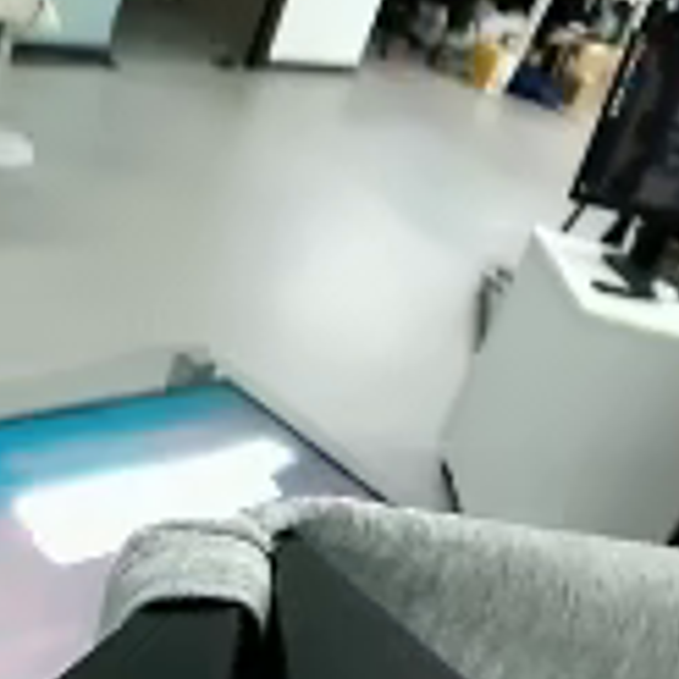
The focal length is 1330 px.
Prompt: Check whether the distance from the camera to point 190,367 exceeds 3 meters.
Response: No

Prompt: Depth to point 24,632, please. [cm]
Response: 106.6 centimeters

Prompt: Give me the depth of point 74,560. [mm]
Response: 1172 millimeters

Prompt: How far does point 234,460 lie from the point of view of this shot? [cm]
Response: 142.0 centimeters

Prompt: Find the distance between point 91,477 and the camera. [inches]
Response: 51.2 inches

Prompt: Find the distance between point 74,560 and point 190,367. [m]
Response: 0.431 meters

